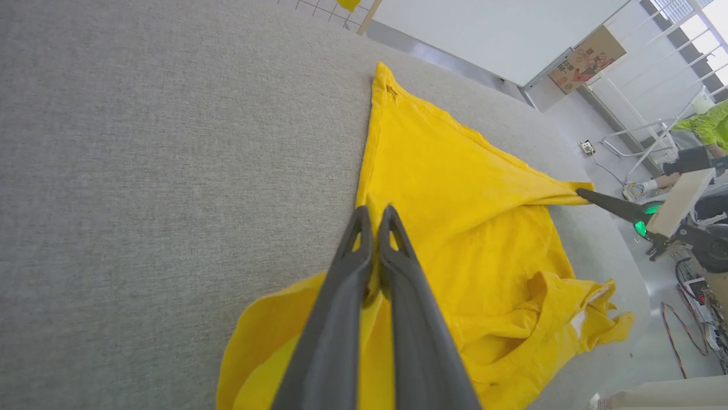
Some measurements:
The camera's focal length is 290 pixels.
Who's farther from the camera here, the spot at pixel 578,311 or the spot at pixel 448,14?
the spot at pixel 448,14
Which is closer to the camera if you compare the spot at pixel 210,250 and the spot at pixel 454,290?
the spot at pixel 210,250
How far does the spot at pixel 72,307 sit from the spot at pixel 578,311?
14.3 inches
Where along the depth axis is the spot at pixel 72,307, counting from the camera?
4.7 inches
